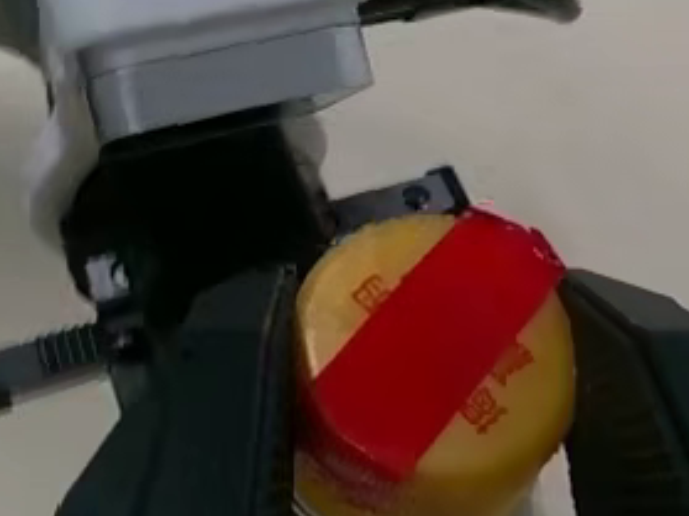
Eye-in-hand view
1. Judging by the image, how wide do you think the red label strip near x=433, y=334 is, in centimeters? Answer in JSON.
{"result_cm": 1.1}
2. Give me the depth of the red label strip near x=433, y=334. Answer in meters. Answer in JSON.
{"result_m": 0.085}
